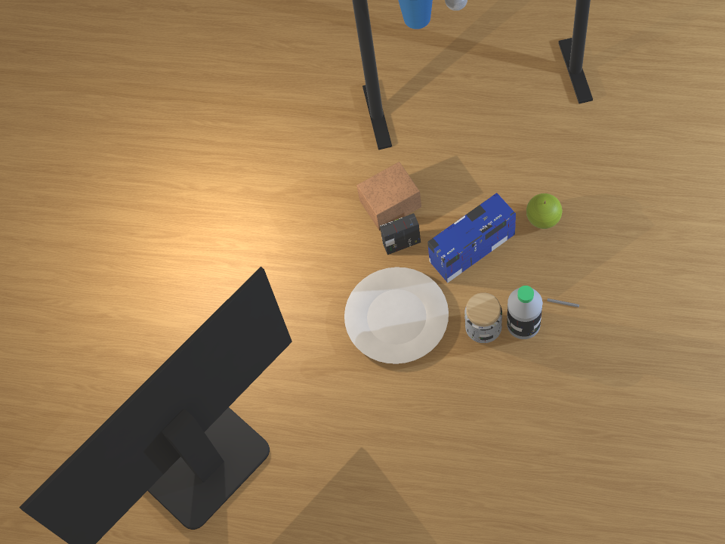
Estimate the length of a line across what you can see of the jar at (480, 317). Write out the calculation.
Real size ~ 6.8 cm
Edges: (465, 317), (501, 317)
Size in the image = 501 - 465 = 36 px
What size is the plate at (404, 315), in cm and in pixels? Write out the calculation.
Real size ~ 20.4 cm
Edges: (344, 315), (448, 315)
Size in the image = 448 - 344 = 104 px
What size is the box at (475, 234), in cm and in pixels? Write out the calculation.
Real size ~ 19.0 cm
Edges: (433, 265), (511, 209)
Size in the image = sqrt((511 - 433)**2 + (265 - 209)**2) = 96 px
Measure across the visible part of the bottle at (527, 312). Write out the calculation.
Real size ~ 6.2 cm
Edges: (508, 311), (541, 313)
Size in the image = sqrt((541 - 508)**2 + (313 - 311)**2) = 33 px
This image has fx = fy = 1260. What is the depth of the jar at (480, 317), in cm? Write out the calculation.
Depth = focal length * real size / size in the image = 1260 * 6.8 / 36 = 238.0 cm
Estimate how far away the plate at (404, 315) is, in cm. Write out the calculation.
Depth = focal length * real size / size in the image = 1260 * 20.4 / 104 = 247.2 cm
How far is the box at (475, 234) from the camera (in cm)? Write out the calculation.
Depth = focal length * real size / size in the image = 1260 * 19.0 / 96 = 249.4 cm
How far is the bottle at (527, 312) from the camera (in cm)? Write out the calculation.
Depth = focal length * real size / size in the image = 1260 * 6.2 / 33 = 236.7 cm
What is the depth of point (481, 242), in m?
2.47
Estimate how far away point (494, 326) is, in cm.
239.5
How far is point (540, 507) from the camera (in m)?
2.32
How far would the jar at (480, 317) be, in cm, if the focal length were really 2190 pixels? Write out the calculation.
Depth = focal length * real size / size in the image = 2190 * 6.8 / 36 = 413.7 cm
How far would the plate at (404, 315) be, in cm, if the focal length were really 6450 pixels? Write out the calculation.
Depth = focal length * real size / size in the image = 6450 * 20.4 / 104 = 1265.2 cm
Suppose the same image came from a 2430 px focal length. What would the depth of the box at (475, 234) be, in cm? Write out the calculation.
Depth = focal length * real size / size in the image = 2430 * 19.0 / 96 = 480.9 cm
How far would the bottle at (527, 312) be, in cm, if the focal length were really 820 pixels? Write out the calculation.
Depth = focal length * real size / size in the image = 820 * 6.2 / 33 = 154.1 cm
